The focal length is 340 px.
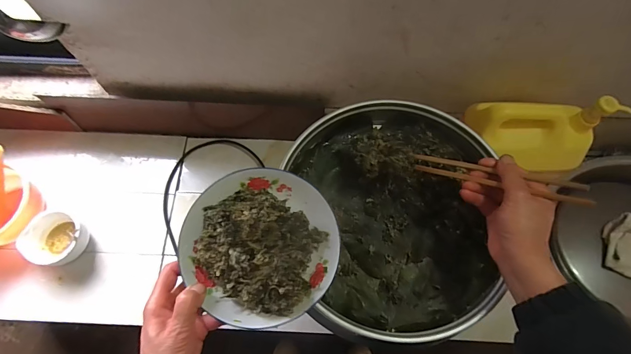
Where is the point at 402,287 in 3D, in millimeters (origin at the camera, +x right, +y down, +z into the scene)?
(126, 160, 493)

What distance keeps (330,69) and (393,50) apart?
113 millimetres

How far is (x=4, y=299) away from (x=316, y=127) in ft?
2.384

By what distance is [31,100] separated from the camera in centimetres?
73.2

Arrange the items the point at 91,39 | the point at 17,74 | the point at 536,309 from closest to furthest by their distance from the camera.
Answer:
the point at 536,309 → the point at 91,39 → the point at 17,74

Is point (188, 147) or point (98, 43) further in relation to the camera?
point (188, 147)

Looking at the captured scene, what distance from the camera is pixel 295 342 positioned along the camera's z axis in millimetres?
1275

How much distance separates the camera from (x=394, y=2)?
0.478m

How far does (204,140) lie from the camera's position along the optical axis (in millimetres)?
830

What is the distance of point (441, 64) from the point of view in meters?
0.595

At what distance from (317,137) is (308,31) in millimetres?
167

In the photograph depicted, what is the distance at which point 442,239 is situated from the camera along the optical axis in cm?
51.3

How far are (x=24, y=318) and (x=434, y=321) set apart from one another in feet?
2.466

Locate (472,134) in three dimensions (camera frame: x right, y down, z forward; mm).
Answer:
(224, -61, 486)

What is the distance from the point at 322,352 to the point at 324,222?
1.003 m

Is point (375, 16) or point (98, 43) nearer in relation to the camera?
point (375, 16)

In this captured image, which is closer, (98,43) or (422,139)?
(422,139)

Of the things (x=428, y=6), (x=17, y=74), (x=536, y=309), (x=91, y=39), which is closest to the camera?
(x=536, y=309)

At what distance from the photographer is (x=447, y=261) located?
50.6cm

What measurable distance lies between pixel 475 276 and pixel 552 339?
17.4 centimetres

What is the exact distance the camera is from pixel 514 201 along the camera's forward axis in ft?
1.230

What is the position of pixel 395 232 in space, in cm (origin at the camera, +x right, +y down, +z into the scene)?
(12.1, 8.5, 51.4)

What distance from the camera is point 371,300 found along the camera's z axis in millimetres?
485
